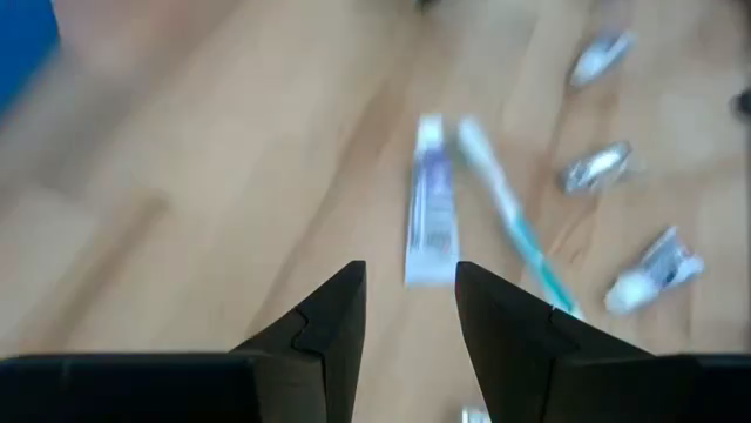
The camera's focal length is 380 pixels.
What lateral offset separates the tube near column 431, row 217 from the gripper's fingertips (inches)? Leave out the unit. Count left as positive.
-0.9

how far left-right is the toothbrush near column 505, row 212 relative to the hand
Report lengths in inches. Leave out the unit. Positive means left.
-2.9

how far forward must the claw go to be level with the tube near column 431, row 217
Report lengths in inches. Leave out the unit.
4.8

How far forward must the end effector still travel before its fingertips draw level with the toothbrush near column 505, row 212 (inches)? Leave out the unit.
5.5

